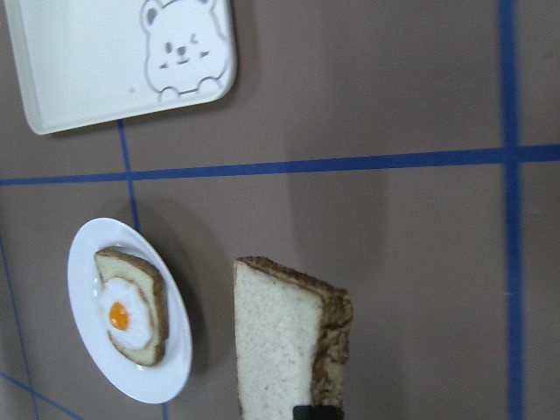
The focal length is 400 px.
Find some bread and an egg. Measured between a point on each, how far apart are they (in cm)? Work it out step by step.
Bread: pixel (292, 317), depth ≈ 17.6 cm
Egg: pixel (125, 310), depth ≈ 47.0 cm
Difference across the image ≈ 19.9 cm
Depth difference = 47.0 − 17.6 = 29.4 cm
Total distance = √(difference across the image² + depth difference²) = √(19.9² + 29.4²) = 35.5 cm
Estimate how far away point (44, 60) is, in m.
0.535
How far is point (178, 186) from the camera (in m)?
0.431
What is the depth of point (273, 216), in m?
0.367
